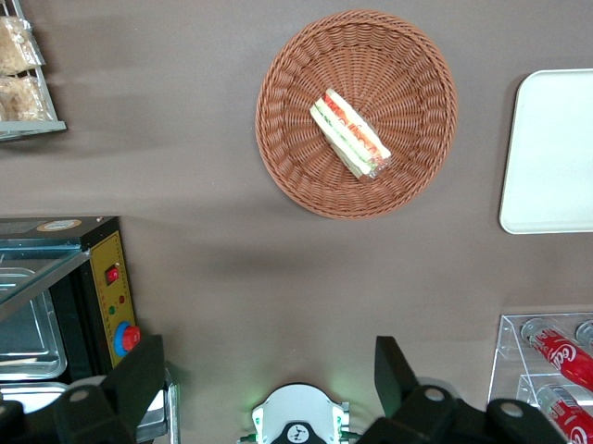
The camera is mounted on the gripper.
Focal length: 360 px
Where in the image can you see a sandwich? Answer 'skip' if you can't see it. (349, 134)
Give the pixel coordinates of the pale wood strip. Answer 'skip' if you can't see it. skip
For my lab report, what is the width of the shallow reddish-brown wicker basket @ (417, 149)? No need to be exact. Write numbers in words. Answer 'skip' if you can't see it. Twenty-nine centimetres
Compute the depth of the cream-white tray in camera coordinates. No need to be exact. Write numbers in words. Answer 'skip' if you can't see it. Fifty-nine centimetres
